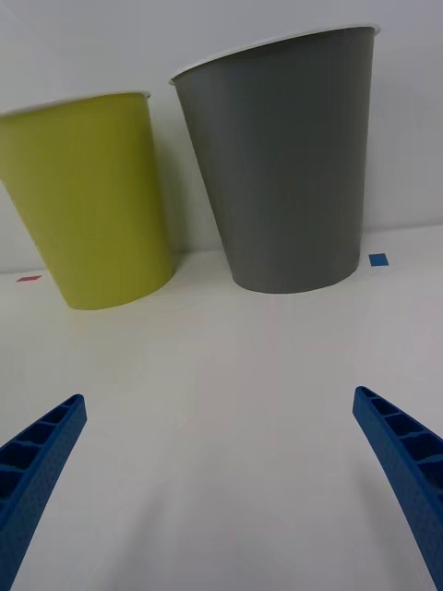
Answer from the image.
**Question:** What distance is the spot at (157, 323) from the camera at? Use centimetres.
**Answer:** 39

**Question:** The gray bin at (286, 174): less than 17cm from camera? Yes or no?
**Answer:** no

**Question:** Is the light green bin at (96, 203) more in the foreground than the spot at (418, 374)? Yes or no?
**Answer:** no

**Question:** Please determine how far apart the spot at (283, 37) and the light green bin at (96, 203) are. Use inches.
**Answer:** 9

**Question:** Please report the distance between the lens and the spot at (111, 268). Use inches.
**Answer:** 17

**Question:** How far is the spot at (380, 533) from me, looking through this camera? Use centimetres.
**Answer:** 16

